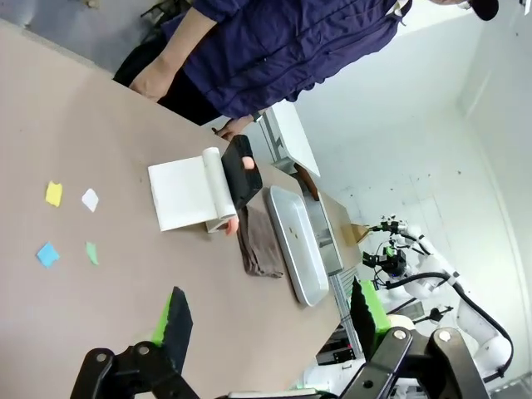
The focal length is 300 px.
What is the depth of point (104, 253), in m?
0.309
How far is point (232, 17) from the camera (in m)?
0.555
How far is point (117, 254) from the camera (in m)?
0.327
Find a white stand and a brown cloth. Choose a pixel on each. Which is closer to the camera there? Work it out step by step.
White stand: at (191, 193), depth ≈ 43.4 cm
Brown cloth: at (258, 240), depth ≈ 68.3 cm
Depths: 43.4 < 68.3
Closer to the camera: white stand
